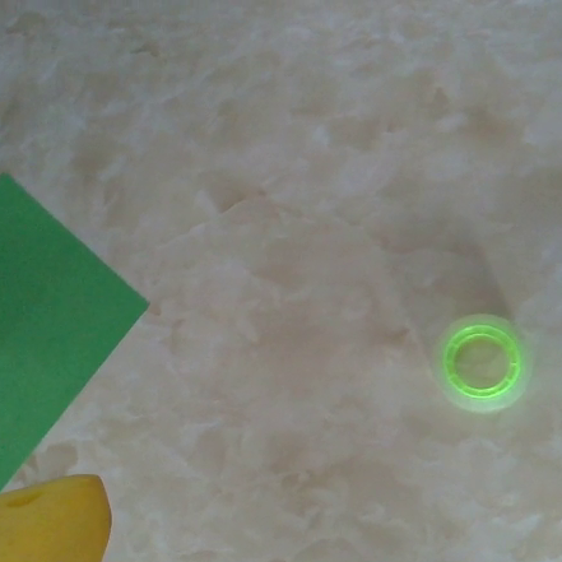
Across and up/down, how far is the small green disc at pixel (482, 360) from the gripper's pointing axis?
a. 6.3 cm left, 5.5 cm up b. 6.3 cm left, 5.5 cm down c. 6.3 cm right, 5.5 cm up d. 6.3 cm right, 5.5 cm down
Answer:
d
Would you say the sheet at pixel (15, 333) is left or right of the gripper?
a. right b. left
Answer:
b
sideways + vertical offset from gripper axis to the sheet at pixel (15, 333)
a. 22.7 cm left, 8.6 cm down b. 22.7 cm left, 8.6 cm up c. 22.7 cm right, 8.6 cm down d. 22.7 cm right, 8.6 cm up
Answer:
a
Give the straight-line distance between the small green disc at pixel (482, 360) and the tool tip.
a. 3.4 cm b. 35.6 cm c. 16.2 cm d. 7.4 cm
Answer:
c
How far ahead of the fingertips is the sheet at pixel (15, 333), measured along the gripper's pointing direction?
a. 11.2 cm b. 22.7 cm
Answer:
b
